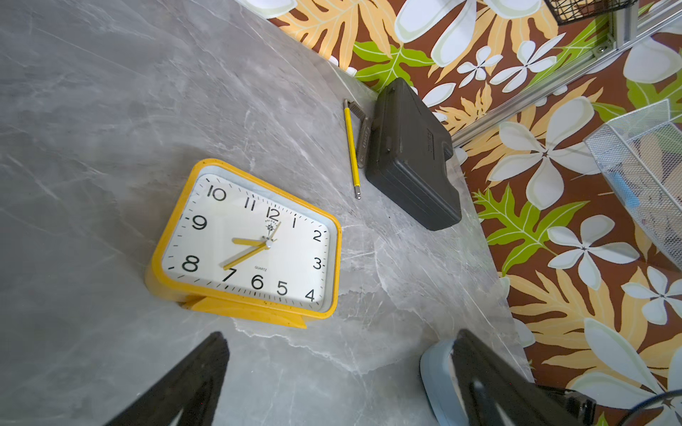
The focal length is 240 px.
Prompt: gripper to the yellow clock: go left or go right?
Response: Left.

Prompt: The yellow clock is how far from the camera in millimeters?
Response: ~192 millimetres.

